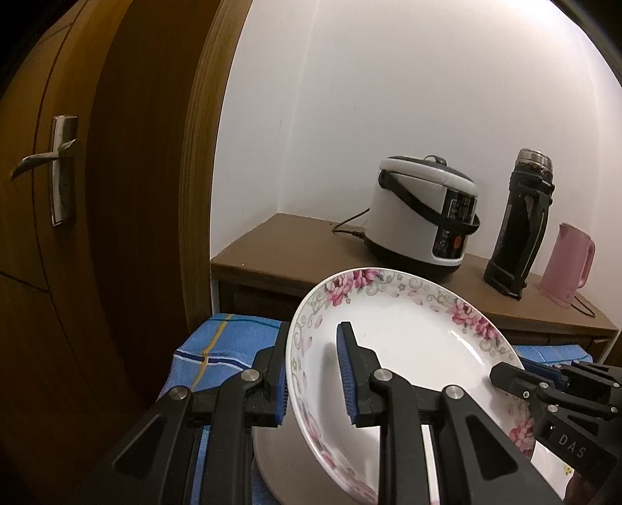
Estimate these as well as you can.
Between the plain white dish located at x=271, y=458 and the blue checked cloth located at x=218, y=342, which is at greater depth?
the blue checked cloth

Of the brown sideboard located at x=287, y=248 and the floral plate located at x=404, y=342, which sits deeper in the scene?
the brown sideboard

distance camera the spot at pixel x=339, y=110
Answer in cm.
around 57.0 cm

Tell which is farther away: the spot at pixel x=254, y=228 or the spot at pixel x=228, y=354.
the spot at pixel x=254, y=228

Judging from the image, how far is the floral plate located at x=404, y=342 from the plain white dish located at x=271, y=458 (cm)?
around 12.9 cm

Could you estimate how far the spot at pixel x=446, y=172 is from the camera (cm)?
around 31.6 cm

